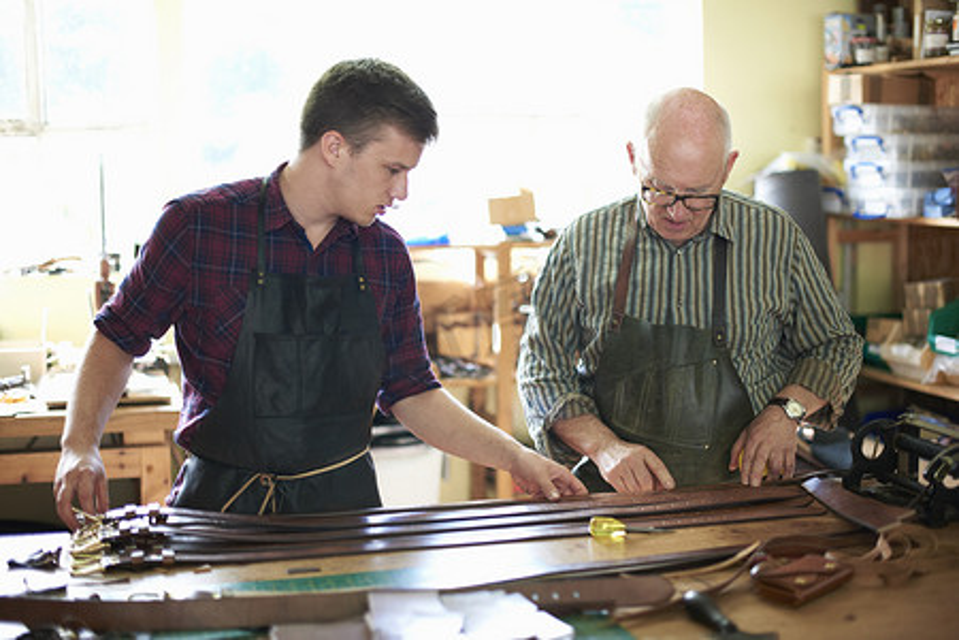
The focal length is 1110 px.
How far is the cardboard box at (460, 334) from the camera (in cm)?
496.1
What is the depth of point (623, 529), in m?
2.123
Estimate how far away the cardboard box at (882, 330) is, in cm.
496.1
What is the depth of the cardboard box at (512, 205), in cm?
482.8
